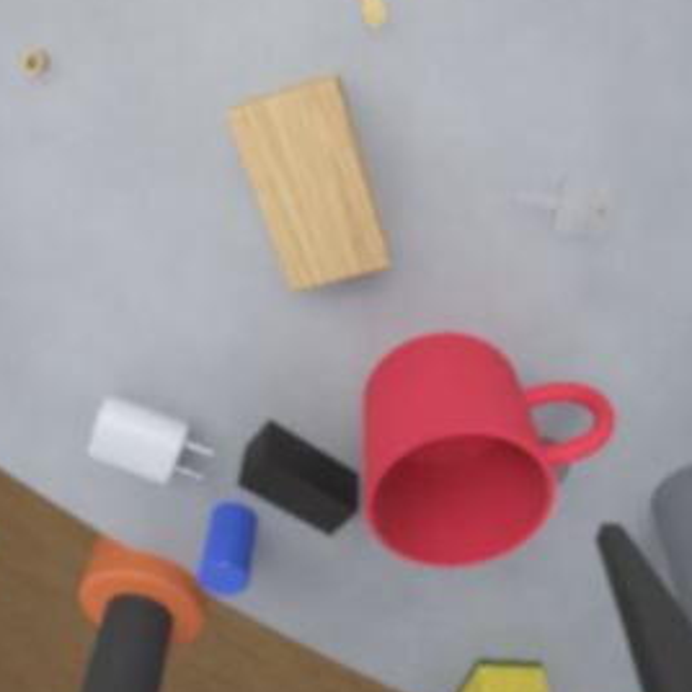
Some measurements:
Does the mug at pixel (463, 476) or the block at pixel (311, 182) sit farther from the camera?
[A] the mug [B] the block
[A] the mug

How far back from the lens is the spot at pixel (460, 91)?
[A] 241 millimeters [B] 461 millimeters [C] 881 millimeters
[A] 241 millimeters

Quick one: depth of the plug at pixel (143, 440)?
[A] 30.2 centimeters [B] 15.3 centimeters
[A] 30.2 centimeters

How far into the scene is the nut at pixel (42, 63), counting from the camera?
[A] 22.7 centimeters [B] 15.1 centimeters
[A] 22.7 centimeters

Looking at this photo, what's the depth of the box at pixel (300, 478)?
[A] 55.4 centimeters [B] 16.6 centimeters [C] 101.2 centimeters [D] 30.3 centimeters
[D] 30.3 centimeters

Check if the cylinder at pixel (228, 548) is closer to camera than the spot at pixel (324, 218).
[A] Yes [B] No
[B] No

